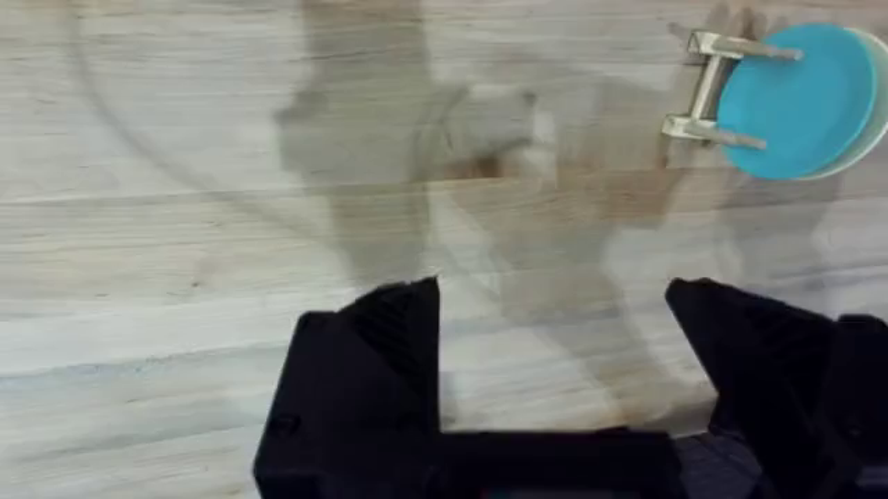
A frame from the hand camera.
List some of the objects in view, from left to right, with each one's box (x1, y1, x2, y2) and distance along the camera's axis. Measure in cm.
- blue plate: [717, 24, 877, 179]; 37.7 cm
- white plate: [799, 28, 888, 180]; 35.3 cm

